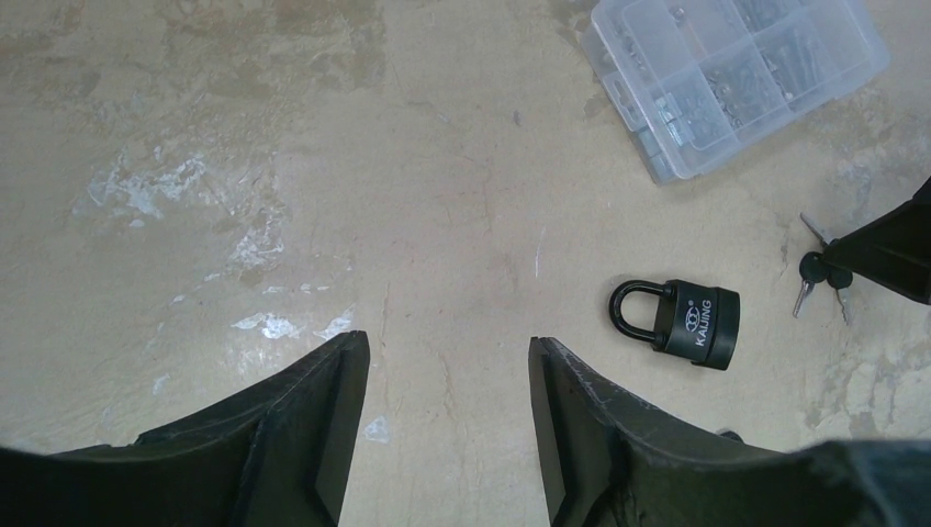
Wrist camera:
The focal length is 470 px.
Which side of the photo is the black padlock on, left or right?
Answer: right
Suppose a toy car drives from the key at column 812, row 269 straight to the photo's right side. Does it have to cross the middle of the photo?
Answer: no
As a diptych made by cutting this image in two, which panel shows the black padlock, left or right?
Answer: right
